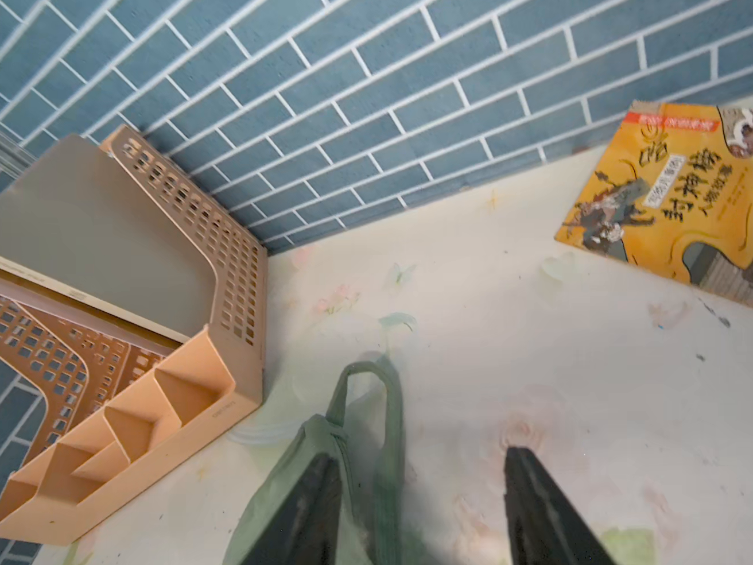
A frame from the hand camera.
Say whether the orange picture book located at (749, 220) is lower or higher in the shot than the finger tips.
The orange picture book located at (749, 220) is higher in the shot.
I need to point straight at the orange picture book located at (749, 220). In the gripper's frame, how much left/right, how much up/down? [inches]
The gripper should go 10.7 in right and 1.4 in down.
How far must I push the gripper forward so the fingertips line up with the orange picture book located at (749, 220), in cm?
22.8 cm more.
